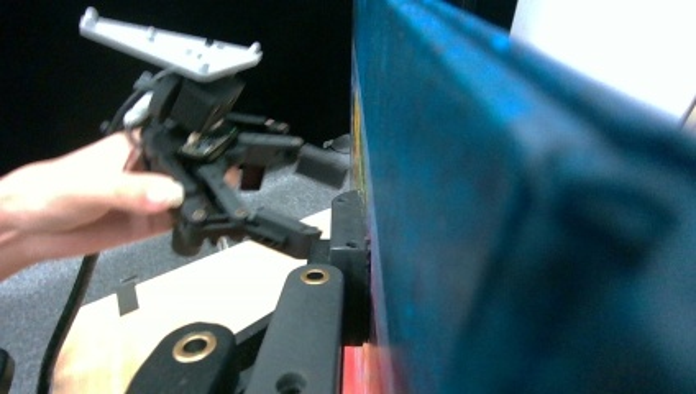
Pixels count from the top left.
d(the surface at x=302, y=63, the surface at x=537, y=25) - 944mm
d(the surface at x=196, y=181, the surface at x=71, y=378) - 294mm
d(the surface at x=307, y=160, the surface at x=27, y=238) - 190mm
the surface at x=307, y=160 depth (from camera) - 278mm
